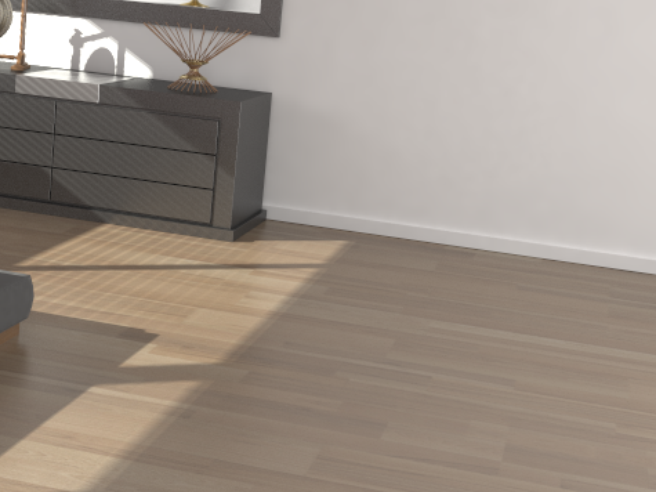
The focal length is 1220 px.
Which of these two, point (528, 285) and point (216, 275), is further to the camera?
point (528, 285)

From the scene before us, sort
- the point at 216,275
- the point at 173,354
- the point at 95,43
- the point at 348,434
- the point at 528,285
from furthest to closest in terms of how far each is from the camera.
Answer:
the point at 95,43
the point at 528,285
the point at 216,275
the point at 173,354
the point at 348,434

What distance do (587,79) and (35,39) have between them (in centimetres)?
265

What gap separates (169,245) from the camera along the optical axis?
5109 mm

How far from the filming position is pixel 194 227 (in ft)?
17.4

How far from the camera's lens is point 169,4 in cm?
571

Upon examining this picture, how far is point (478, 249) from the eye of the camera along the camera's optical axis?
561cm

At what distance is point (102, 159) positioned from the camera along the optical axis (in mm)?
5353

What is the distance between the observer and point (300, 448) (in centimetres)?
314

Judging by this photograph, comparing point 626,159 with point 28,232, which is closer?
point 28,232

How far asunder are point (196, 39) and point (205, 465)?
315 cm

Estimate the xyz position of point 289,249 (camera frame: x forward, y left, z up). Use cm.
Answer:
(525, 17, -1)

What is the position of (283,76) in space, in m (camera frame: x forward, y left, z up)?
(5.67, 0.21, 0.79)

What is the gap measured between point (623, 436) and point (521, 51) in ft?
7.85

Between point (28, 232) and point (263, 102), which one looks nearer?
point (28, 232)

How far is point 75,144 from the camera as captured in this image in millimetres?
5366

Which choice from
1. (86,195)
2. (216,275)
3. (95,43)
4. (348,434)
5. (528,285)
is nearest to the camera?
(348,434)

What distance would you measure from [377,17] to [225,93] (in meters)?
0.78

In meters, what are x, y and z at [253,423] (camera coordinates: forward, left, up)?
(3.27, 0.20, -0.46)

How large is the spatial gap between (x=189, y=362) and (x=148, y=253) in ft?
4.34

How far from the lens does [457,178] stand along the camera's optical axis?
5.59 m

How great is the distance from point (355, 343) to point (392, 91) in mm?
1854

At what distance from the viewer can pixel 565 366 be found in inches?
158
